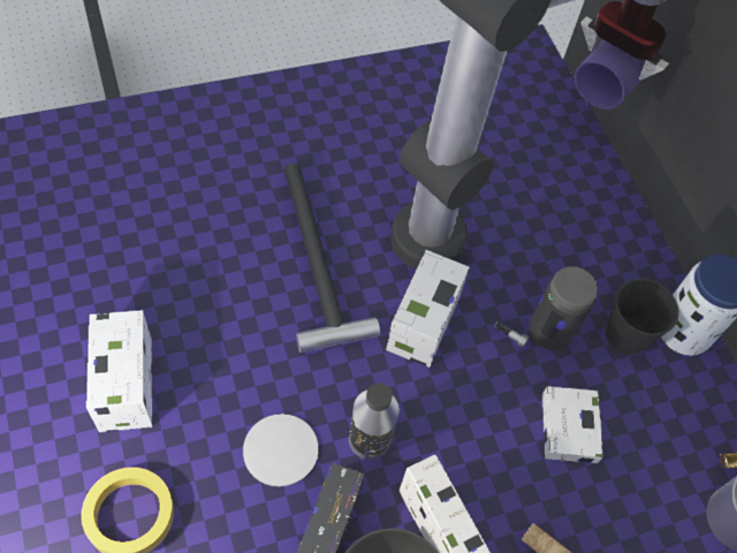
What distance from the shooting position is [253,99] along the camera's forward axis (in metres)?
1.410

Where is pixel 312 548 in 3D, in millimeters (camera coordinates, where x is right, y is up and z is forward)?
(-64, -315, 1020)

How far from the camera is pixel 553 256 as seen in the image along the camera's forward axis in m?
1.299

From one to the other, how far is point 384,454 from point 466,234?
1.134 feet

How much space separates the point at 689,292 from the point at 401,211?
0.414 metres

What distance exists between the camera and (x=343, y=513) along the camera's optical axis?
3.423 ft

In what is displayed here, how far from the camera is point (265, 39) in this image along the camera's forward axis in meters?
2.718

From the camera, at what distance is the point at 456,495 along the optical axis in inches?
39.75

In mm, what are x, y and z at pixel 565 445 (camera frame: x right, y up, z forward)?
(253, -216, 1119)

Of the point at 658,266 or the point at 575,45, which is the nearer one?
the point at 658,266

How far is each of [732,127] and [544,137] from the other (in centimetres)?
29.5

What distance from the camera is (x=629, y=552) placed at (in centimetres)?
108.1

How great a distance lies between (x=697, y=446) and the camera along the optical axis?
1.159m

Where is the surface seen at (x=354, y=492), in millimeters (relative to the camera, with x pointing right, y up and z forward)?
(-17, -259, 1057)

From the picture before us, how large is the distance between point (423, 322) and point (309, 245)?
0.718 feet

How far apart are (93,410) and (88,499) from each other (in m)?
0.103

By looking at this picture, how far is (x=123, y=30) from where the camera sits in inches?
105.97

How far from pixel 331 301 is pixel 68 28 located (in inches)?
73.81

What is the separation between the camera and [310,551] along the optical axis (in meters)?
1.018
